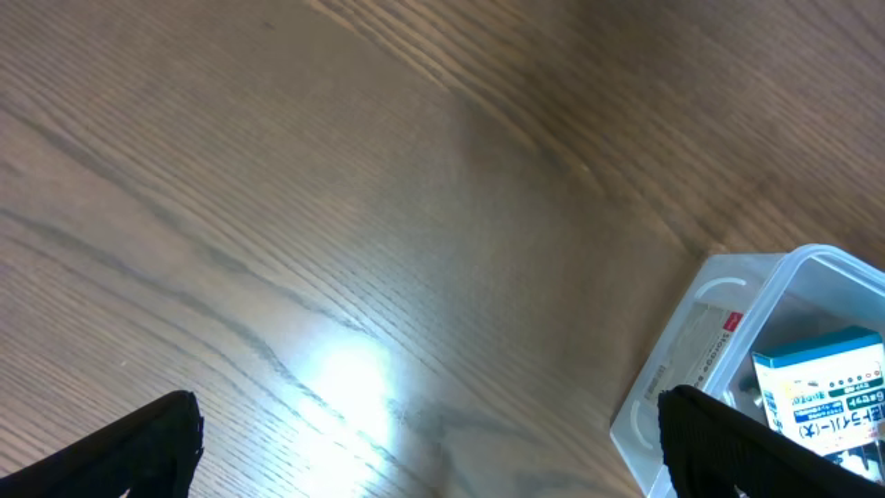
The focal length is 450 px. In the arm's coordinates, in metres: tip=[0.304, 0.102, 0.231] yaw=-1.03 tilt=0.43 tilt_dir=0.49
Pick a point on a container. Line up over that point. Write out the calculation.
Container: pixel (754, 282)
Going straight down, the gripper lands at: (436, 287)
Offset right in the image ≈ 0.190 m
Offset up in the image ≈ 0.013 m
Image right, in the arm's axes = (cos(yaw), sin(yaw)) = (cos(-1.03), sin(-1.03)) = (0.515, -0.857)
Image up, in the arm's axes = (-sin(yaw), cos(yaw)) = (0.857, 0.515)
Move = offset right × image right + offset up × image up = 0.190 × (0.515, -0.857) + 0.013 × (0.857, 0.515) = (0.109, -0.156) m
Target = tip + move = (0.304, 0.102) + (0.109, -0.156) = (0.413, -0.054) m
Distance to move = √(0.109² + (-0.156)²) = 0.190 m
Already lined up (within 0.02 m)? 0.190 ≥ 0.02, so no
